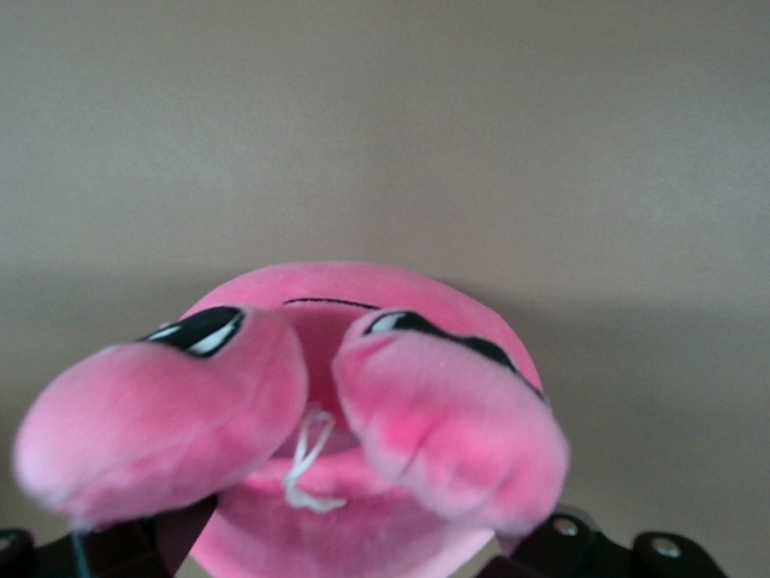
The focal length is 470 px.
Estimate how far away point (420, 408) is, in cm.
9.3
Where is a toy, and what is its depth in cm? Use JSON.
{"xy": [359, 410], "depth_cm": 9.6}
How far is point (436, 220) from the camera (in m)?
0.266
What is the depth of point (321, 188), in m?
0.266
